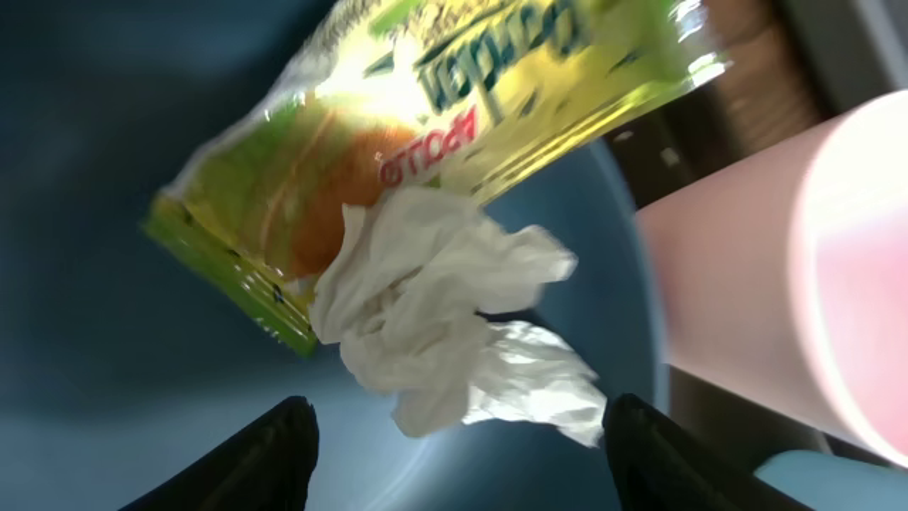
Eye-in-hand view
Give me the fingertip distance to the white-pink cup. Answer in centimetres.
Answer: 7.3
